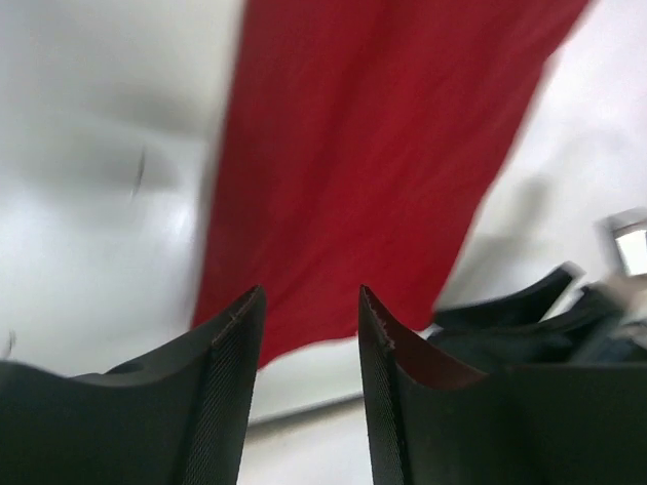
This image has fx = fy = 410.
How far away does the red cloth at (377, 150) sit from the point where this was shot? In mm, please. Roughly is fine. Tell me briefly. 209 mm or so.
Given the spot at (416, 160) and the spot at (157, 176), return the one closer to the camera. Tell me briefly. The spot at (157, 176) is closer to the camera.
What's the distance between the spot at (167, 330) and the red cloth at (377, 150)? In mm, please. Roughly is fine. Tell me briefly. Just about 138 mm.
